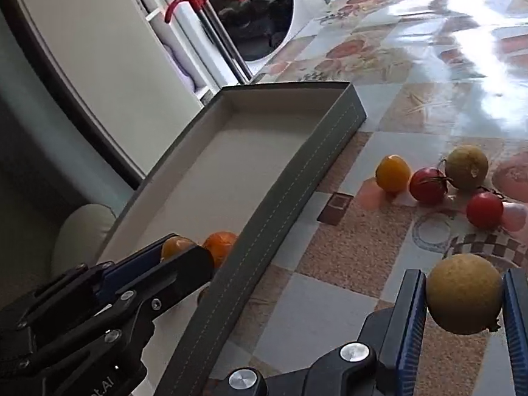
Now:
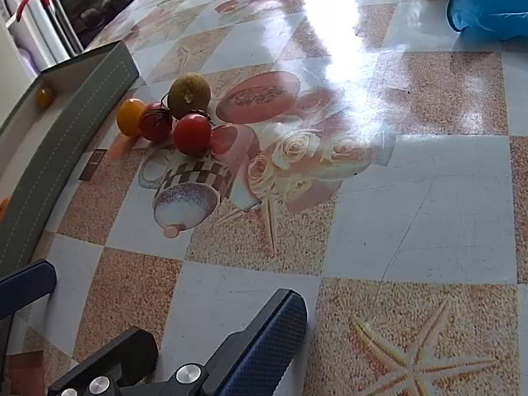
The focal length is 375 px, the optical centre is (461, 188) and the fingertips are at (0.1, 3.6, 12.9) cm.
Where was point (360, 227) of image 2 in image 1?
out of view
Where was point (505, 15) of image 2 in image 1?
out of view
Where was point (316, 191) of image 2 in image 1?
out of view
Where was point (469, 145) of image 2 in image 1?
out of view
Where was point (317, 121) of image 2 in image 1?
out of view
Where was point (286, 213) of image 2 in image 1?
out of view
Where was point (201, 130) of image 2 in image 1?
[496, 207]
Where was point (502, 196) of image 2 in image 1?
out of view
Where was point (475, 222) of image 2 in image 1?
out of view
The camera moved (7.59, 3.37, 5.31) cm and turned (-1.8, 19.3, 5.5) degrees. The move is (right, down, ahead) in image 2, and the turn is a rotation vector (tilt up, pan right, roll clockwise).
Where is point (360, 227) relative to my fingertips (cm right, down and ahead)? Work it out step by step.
Same point in image 1: out of view, so can't triangulate
Estimated depth ≈ 12.9 cm
Right of the camera = (x − centre x) × depth ÷ focal length = (360 − 461) × 12.9 ÷ 375 = -3.5 cm
Down from the camera = (y − centre y) × depth ÷ focal length = (227 − 188) × 12.9 ÷ 375 = 1.3 cm
From the fingertips = (right, down, depth) − fingertips = (-3.5, 1.3, 12.9) − (0.1, 3.6, 12.9) = (-3.6, -2.3, 0.0) cm
If I closed now, would that point be between the fingertips? no
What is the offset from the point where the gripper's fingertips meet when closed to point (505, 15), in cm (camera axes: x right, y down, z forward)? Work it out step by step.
Same point in image 1: out of view, so can't triangulate
Estimated depth ≈ 18.7 cm
Right of the camera ≈ 2.4 cm
Down from the camera ≈ -9.4 cm
From the fingertips = (right, down, depth) − fingertips = (2.4, -9.4, 18.7) − (0.1, 3.6, 12.9) = (2.3, -13.0, 5.8) cm
If I closed now, would that point be between the fingertips? no
